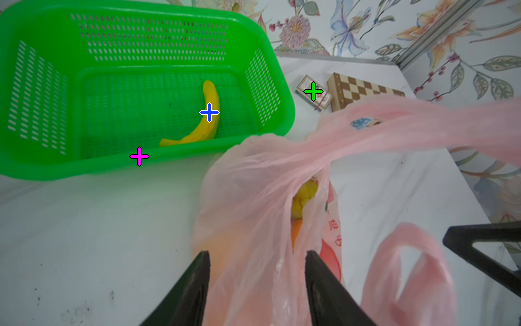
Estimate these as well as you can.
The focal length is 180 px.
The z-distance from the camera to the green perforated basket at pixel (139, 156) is 8 inches.
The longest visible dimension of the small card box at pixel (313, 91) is 3 inches.
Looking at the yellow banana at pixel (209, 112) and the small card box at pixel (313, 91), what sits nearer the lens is the yellow banana.
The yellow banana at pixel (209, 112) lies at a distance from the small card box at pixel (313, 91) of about 10 inches.
